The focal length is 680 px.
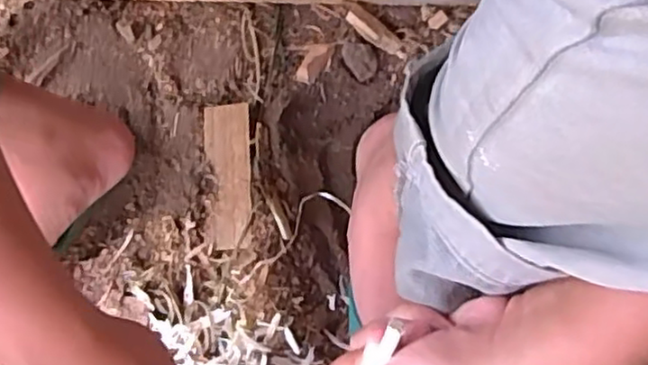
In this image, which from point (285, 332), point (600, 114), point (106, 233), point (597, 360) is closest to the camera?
point (600, 114)

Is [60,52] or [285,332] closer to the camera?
[285,332]

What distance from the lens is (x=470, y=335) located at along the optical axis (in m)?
0.288

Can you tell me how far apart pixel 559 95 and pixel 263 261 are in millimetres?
361

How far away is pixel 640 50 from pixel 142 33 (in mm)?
516

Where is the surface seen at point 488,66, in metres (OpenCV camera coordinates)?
(0.048, -0.035, 0.211)

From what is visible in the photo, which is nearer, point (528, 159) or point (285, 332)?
point (528, 159)

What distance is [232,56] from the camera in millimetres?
603

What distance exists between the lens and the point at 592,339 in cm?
27.2

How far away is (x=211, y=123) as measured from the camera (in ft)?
1.828

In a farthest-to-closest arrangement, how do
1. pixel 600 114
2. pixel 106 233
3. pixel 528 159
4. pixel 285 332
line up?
pixel 106 233, pixel 285 332, pixel 528 159, pixel 600 114

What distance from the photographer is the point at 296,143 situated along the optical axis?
0.567m

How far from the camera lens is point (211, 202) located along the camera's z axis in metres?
0.533

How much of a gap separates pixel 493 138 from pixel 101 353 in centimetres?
19.8

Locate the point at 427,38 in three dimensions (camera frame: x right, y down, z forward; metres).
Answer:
(0.089, -0.127, 0.616)

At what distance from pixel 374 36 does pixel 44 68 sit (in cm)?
30.0

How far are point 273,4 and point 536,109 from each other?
46.2 centimetres

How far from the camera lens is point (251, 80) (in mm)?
597

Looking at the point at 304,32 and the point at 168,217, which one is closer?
the point at 168,217

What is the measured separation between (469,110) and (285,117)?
350 mm

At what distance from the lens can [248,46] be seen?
604 mm

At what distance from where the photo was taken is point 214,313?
19.80 inches

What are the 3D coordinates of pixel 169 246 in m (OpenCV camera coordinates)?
(-0.120, 0.050, 0.518)
